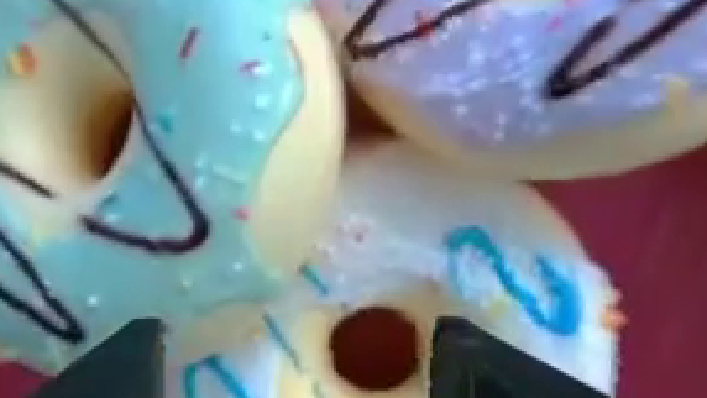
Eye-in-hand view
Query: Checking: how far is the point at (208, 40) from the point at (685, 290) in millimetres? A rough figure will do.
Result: 108 millimeters
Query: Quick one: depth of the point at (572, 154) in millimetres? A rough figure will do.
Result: 124 millimeters
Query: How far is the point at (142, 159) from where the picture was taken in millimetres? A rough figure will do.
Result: 127 millimeters
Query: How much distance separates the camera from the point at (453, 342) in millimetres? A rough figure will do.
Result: 100 millimeters
